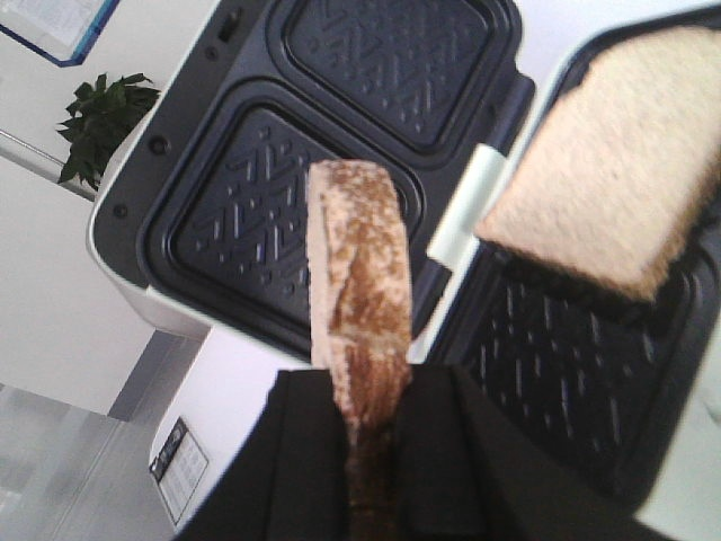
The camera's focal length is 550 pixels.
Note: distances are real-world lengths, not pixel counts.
- distance the point at (141,230) to the point at (560,205): 21 cm
- the point at (453,428) z-depth: 10 cm
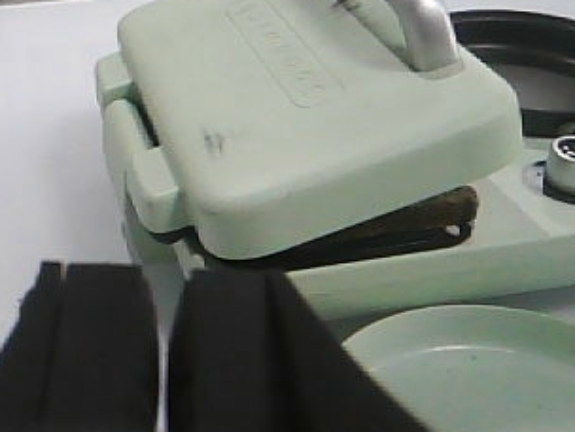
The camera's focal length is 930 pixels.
- distance the point at (2,241) to the point at (299,362): 50 cm
- the point at (176,126) z-depth: 48 cm
